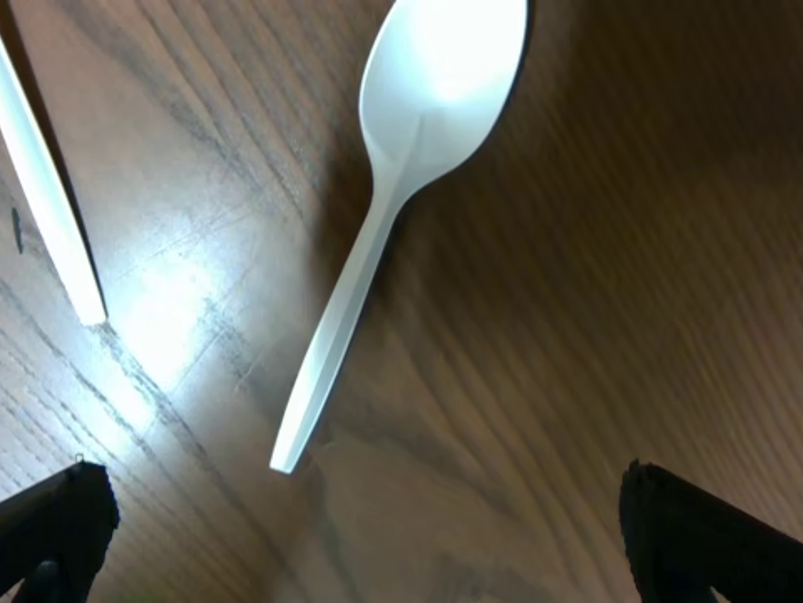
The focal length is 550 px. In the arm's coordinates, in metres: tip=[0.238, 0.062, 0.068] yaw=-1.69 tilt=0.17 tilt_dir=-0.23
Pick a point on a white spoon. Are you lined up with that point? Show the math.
White spoon: pixel (397, 200)
Spot straight below the gripper: (353, 335)
Offset right in the picture ~ 0.013 m
Offset up in the picture ~ 0.043 m
Picture right, in the arm's axes = (cos(yaw), sin(yaw)) = (cos(-1.69), sin(-1.69)) = (-0.119, -0.993)
Picture up, in the arm's axes = (-sin(yaw), cos(yaw)) = (0.993, -0.119)
Move = offset right * picture right + offset up * picture up = 0.013 * (-0.119, -0.993) + 0.043 * (0.993, -0.119) = (0.041, -0.018) m
New position = tip + move = (0.238, 0.062) + (0.041, -0.018) = (0.279, 0.044) m
Length of the move = sqrt(0.041**2 + (-0.018)**2) = 0.045 m
Lined up (within 0.02 m)? 0.045 >= 0.02, so no
